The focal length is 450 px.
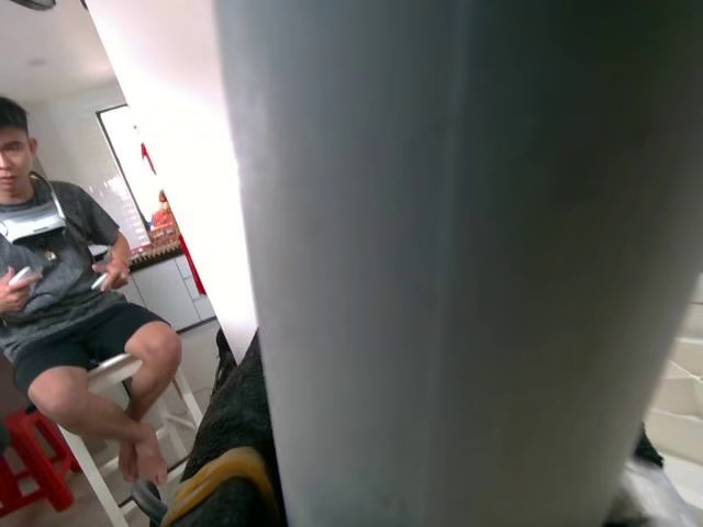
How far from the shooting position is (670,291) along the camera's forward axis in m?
0.05

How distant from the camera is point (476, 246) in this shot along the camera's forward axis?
0.05 meters

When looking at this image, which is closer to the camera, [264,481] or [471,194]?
[471,194]

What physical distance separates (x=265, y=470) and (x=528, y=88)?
0.202ft

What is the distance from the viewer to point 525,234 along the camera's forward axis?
4.5 centimetres

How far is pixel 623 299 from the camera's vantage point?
51mm

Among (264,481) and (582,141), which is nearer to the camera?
(582,141)

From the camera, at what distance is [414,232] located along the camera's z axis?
1.86 inches

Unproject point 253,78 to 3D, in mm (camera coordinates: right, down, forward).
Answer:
(-12, -22, 52)

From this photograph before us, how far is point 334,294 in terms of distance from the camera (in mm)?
54

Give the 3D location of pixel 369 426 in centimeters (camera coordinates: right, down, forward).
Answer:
(0.2, 2.2, 5.8)

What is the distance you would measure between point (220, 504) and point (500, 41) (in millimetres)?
64

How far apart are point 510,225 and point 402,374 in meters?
0.02

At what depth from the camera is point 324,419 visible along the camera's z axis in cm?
6.1

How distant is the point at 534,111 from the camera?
0.04 m

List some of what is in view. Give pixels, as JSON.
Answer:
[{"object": "person", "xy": [66, 298]}]
